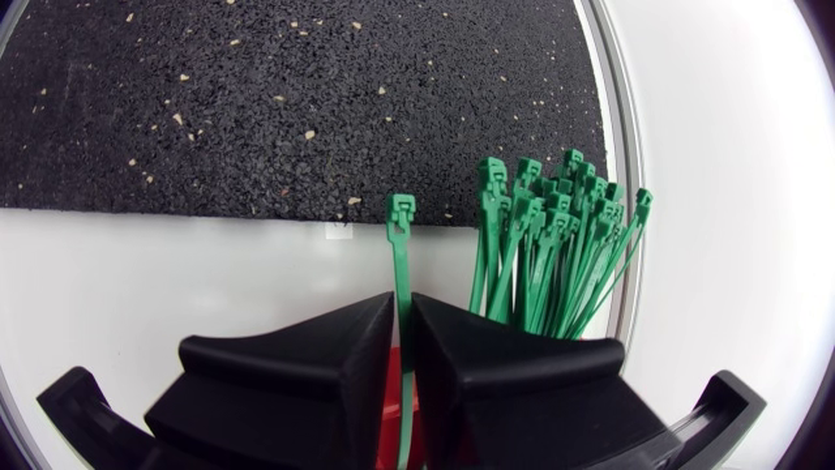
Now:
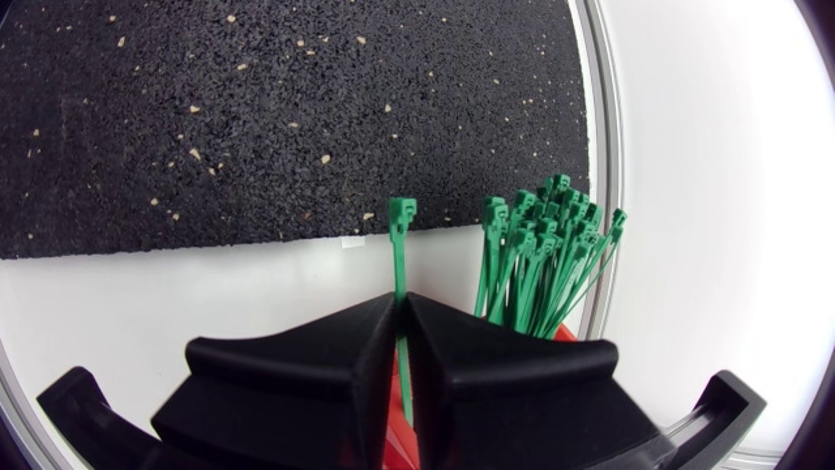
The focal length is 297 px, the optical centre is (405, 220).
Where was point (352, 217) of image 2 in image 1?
[336, 200]
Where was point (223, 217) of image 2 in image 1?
[196, 184]
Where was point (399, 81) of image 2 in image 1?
[396, 66]
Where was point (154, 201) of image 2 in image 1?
[132, 162]
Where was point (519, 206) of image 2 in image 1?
[523, 176]
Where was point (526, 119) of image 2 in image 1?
[537, 120]
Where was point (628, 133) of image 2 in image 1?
[647, 148]
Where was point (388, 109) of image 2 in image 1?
[381, 91]
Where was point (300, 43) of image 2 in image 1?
[294, 24]
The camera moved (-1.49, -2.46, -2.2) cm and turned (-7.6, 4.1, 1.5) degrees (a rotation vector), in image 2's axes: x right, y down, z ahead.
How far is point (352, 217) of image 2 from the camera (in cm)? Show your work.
In image 1: (336, 200)
Lens distortion: small
Without the rotation = (336, 200) rotated by (7.6, -4.1, -1.5) degrees = (311, 161)
Disparity in y = 161 - 217 = -56 px
Pixels from centre = 161 - 220 = -59 px
Depth = (focal length * move down - pixels from centre * move ahead) / disparity = (297 * (-2.46) - (-59) * (-2.2)) / (-56) = (-730.62 - 129.8) / (-56) = -860.42 / (-56) = 15.4 cm
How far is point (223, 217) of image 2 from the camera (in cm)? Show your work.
In image 1: (196, 184)
Lens distortion: too large to triangulate
Depth by eye ≈ 11.6 cm
